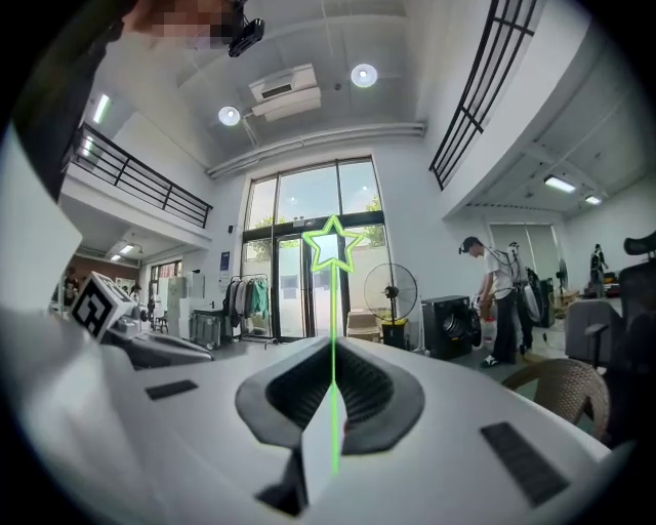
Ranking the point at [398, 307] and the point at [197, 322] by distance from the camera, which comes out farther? The point at [197, 322]
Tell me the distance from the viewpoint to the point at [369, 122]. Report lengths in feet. Approximately 11.2 ft
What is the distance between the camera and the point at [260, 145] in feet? Approximately 12.6 ft
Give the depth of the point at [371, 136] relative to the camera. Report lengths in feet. Approximately 11.0 ft
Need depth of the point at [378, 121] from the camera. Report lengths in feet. Approximately 11.1 ft
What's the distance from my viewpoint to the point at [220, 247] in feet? Approximately 11.5 ft
